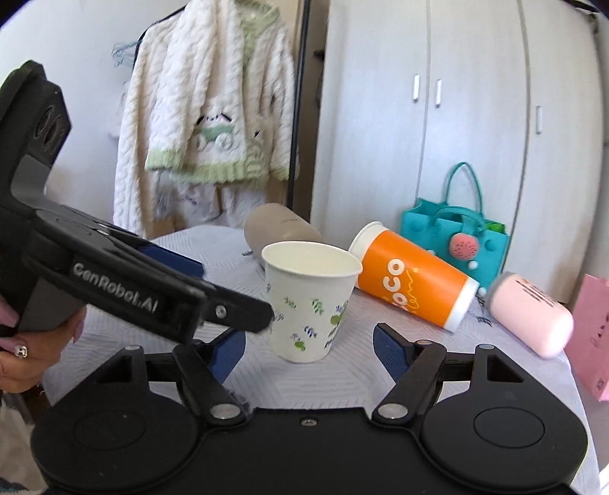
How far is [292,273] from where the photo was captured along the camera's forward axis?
0.585ft

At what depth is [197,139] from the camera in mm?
658

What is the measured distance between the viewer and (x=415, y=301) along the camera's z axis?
26.5cm

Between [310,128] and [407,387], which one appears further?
[310,128]

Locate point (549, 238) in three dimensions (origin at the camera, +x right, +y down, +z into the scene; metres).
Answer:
(0.819, -0.094, 0.691)

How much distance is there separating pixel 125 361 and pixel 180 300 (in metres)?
0.032

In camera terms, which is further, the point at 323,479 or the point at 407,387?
the point at 407,387

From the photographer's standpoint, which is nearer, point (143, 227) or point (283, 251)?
point (283, 251)

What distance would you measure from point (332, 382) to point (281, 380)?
3.7 centimetres

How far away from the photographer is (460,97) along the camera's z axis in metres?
0.671

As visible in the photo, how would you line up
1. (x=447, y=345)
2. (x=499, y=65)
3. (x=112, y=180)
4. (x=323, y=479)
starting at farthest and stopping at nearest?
(x=112, y=180), (x=499, y=65), (x=447, y=345), (x=323, y=479)

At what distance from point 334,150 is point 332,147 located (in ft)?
0.039

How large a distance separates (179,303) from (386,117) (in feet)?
2.926

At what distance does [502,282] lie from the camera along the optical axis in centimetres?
27.2

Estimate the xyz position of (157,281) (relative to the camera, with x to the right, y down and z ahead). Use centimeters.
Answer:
(-5.4, 0.6, 9.2)

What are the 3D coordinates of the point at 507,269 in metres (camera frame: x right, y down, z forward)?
(0.678, 0.011, 0.784)

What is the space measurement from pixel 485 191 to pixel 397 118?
1.180 feet

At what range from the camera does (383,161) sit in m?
0.838

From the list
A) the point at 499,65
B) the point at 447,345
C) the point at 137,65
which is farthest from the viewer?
the point at 137,65

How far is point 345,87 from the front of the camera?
0.794m

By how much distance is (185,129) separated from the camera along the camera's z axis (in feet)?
1.942

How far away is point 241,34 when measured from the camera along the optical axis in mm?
590

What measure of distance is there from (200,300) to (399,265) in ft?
0.698
